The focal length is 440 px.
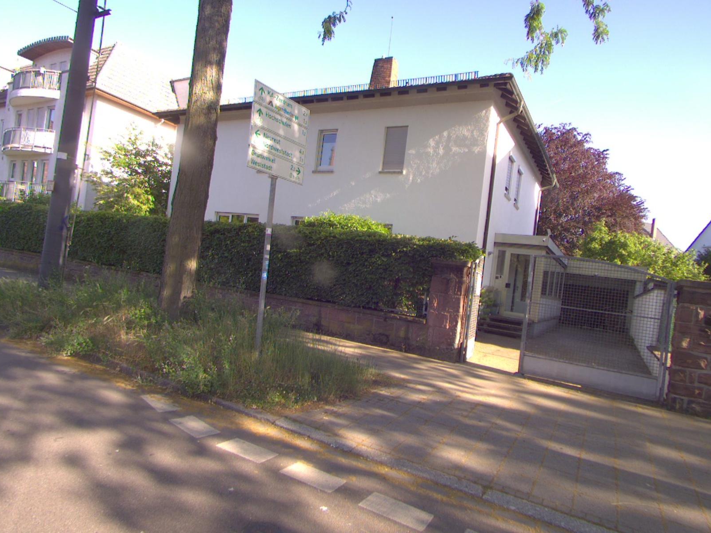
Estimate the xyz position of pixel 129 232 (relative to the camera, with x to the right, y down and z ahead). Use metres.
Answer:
(-6.34, -0.91, 12.70)

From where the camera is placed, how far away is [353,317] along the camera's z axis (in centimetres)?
882

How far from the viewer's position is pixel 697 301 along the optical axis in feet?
19.6

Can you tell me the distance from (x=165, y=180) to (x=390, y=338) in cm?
1809

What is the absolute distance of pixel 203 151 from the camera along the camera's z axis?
21.6 ft

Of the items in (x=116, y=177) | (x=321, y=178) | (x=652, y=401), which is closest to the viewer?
(x=652, y=401)

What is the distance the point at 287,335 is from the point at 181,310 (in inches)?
62.7

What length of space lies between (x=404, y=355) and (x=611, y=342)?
10722mm

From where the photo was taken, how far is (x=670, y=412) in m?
5.98

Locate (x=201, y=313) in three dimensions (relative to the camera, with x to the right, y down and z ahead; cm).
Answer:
(-221, 66, 639)

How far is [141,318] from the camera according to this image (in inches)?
249

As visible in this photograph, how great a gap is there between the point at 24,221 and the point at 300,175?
46.9ft

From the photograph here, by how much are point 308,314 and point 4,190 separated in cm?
2362

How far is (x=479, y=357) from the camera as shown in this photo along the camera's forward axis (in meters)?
8.66

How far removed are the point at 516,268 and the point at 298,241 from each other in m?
9.59

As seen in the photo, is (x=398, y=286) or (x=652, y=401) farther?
(x=398, y=286)

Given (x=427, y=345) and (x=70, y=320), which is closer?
(x=70, y=320)

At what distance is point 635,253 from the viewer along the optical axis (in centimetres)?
2795

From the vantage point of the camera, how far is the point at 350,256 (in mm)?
8959

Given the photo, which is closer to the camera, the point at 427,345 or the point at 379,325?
the point at 427,345

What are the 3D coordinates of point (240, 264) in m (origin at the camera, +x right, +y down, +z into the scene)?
(-2.68, -0.04, 10.39)

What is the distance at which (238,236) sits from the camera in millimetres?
10835

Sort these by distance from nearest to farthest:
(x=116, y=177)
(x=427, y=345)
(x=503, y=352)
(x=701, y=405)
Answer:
1. (x=701, y=405)
2. (x=427, y=345)
3. (x=503, y=352)
4. (x=116, y=177)
